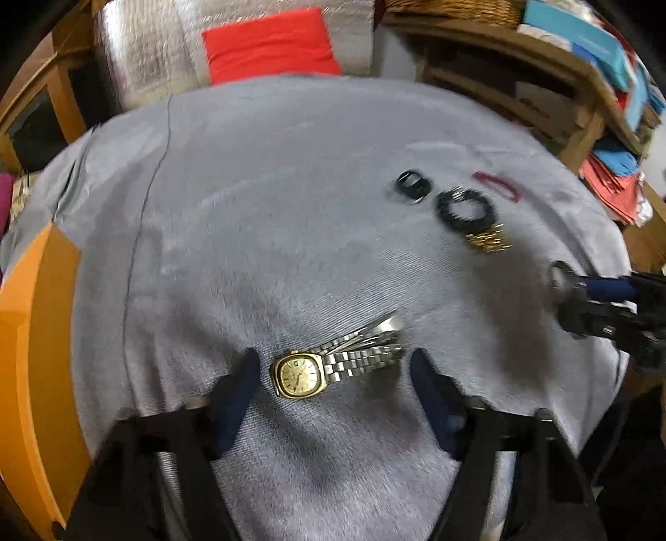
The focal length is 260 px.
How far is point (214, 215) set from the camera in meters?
0.210

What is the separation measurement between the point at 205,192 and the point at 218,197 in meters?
0.025

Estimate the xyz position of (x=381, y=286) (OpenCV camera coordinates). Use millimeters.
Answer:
(30, 1, 159)

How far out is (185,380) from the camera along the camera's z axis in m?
0.127

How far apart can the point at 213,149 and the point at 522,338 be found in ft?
1.313

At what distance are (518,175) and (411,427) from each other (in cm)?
33.2

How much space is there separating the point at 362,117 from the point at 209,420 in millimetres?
394

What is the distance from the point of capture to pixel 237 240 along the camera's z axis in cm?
19.0

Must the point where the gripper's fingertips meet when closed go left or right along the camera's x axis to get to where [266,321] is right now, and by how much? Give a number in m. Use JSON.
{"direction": "left", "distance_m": 0.039}

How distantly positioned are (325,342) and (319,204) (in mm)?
117

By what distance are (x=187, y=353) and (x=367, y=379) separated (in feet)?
0.355

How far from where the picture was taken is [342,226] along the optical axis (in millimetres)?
188

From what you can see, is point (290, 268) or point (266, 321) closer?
point (266, 321)

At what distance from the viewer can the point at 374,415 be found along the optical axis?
0.119 meters

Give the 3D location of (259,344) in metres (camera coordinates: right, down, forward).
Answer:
(-0.042, 0.034, 0.140)

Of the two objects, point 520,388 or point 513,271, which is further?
point 513,271

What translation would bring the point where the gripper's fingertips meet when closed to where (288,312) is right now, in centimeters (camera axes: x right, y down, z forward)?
(-2.6, -1.9, 2.1)

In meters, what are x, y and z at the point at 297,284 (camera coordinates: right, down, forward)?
(-0.023, -0.001, 0.163)

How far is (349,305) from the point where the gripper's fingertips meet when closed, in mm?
34

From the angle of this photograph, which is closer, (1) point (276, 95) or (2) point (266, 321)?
(2) point (266, 321)

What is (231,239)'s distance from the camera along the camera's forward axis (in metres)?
0.192

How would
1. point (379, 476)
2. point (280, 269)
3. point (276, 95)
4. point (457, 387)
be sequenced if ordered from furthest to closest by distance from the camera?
point (276, 95), point (280, 269), point (379, 476), point (457, 387)

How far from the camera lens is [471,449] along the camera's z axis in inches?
2.06

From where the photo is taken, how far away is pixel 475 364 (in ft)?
0.426

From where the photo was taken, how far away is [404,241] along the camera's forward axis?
178 millimetres

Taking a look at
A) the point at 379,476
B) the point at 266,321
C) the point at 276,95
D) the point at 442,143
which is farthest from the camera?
the point at 276,95

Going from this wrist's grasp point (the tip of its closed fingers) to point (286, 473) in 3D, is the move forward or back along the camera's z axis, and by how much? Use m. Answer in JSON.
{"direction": "back", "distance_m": 0.026}
